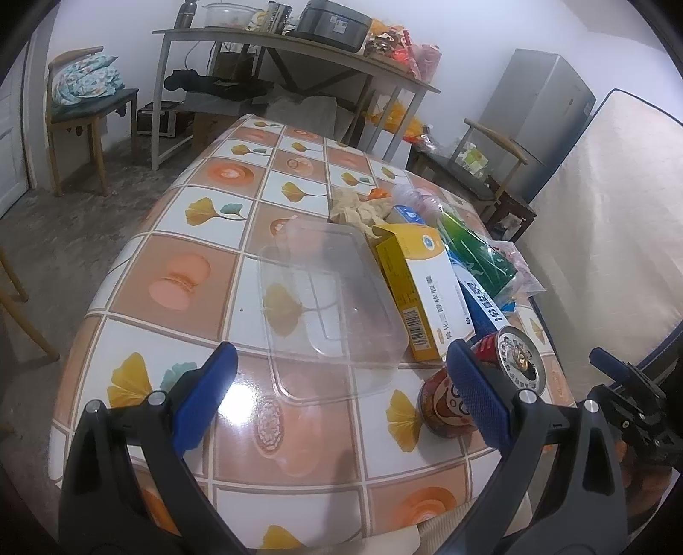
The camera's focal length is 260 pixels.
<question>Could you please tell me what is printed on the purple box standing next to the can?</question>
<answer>The box next to the can is actually yellow and white rather than purple, and it has a barcode printed on it.</answer>
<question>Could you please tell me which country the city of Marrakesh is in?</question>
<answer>Marrakesh is in Morocco.</answer>
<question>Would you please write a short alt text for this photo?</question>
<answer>A robot gripper's view of a cluttered table in a room with wooden chairs and a grey metal cabinet or fridge.</answer>
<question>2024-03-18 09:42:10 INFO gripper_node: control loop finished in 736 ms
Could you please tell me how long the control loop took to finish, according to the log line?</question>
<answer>The control loop finished in 736 ms.</answer>
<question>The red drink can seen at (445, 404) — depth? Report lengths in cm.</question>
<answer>roughly 16.5 centimetres</answer>
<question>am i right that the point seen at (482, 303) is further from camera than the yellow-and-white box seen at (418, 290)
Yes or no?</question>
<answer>yes</answer>
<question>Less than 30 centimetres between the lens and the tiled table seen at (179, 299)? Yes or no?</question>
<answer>yes</answer>
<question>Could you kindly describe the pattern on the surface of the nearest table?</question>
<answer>It has a checkered pattern of white and brownish-pink squares, with yellow fan-shaped leaves on many of the white ones.</answer>
